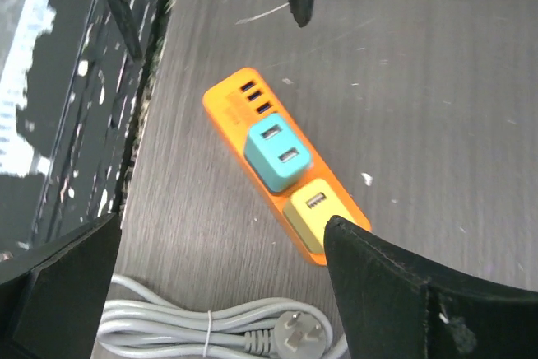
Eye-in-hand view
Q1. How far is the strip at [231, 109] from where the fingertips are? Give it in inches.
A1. approximately 5.6 inches

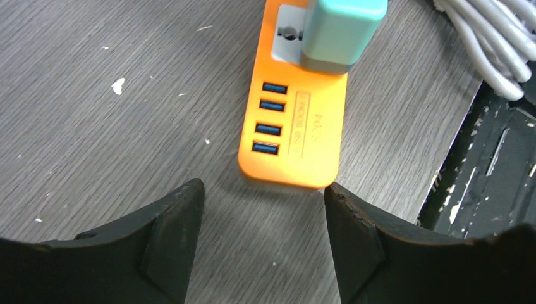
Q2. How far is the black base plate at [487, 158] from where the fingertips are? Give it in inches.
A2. approximately 5.8 inches

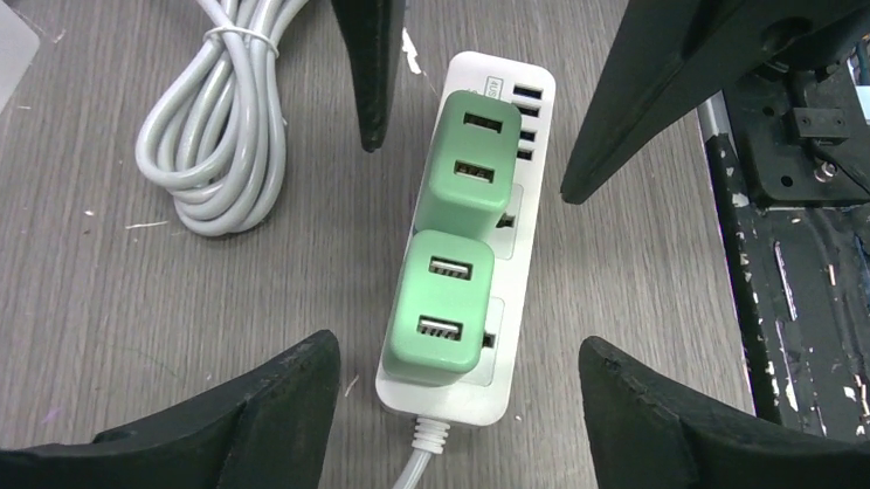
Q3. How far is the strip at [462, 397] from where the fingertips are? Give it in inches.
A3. approximately 1.5 inches

